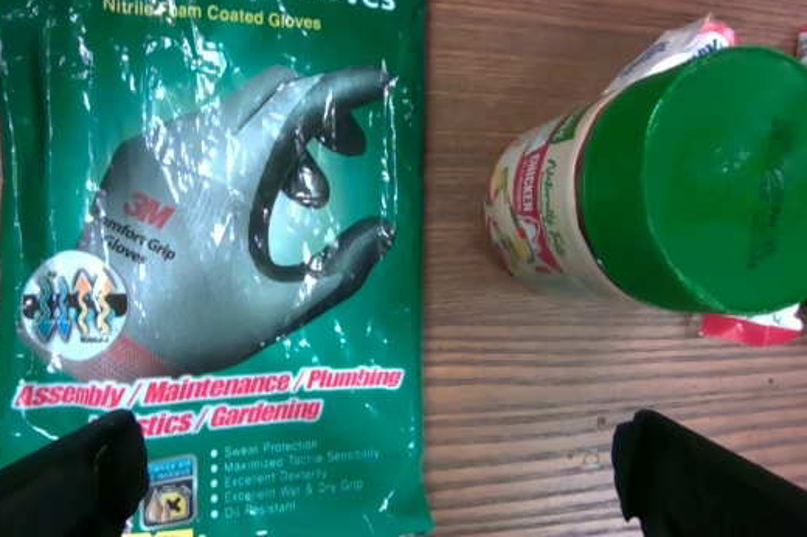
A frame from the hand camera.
From the camera's viewpoint, should the green-lidded jar be moved left or right to close the sideways gap to the green glove pack? left
If the green glove pack is nudged a bit to the left in the camera view, does the horizontal gap between it and the green-lidded jar shrink? no
